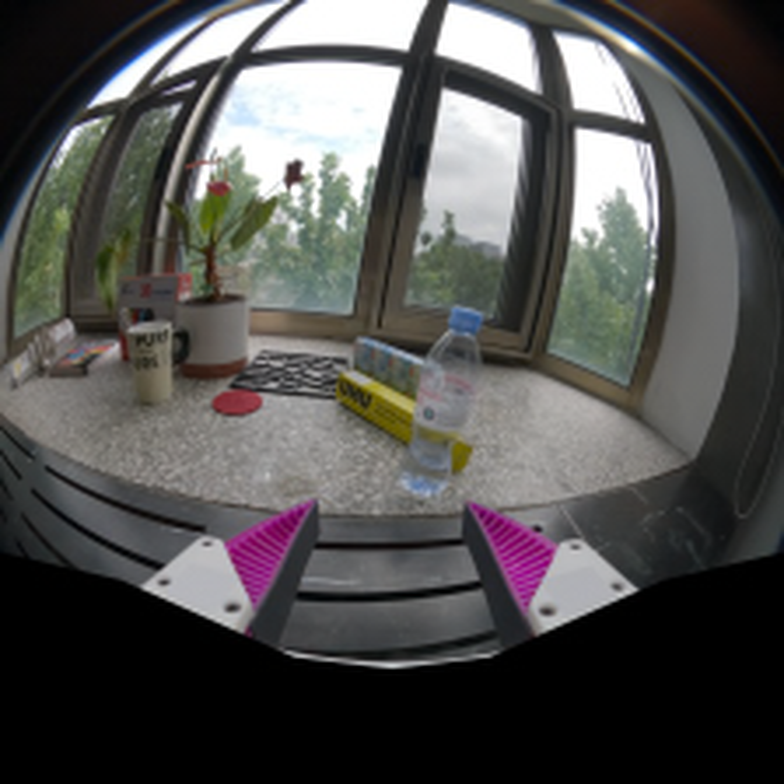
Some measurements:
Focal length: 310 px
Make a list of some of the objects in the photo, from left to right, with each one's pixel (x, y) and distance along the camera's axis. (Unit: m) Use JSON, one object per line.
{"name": "white mug", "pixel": [152, 358], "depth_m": 0.378}
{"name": "red and white box", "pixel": [159, 292], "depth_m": 0.502}
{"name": "green potted plant", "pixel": [215, 320], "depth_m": 0.500}
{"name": "white flower pot", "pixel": [218, 330], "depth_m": 0.512}
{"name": "red round coaster", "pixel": [232, 404], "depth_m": 0.459}
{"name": "black patterned mat", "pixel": [316, 376], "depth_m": 0.638}
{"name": "yellow box", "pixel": [365, 397], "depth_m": 0.492}
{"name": "blue box", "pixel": [365, 348], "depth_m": 0.623}
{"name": "clear plastic water bottle", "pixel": [449, 372], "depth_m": 0.291}

